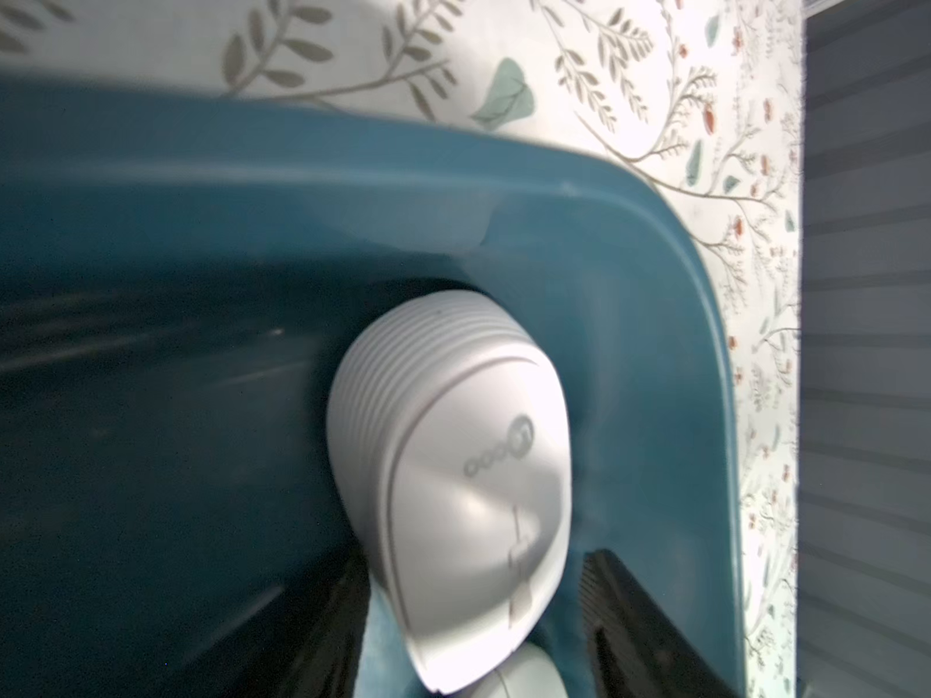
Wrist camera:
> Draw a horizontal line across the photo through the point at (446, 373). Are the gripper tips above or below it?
below
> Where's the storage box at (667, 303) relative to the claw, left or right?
right
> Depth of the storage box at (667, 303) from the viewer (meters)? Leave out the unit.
0.085
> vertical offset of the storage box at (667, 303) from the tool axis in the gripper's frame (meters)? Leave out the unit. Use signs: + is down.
-0.058
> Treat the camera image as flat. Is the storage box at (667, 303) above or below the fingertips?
above
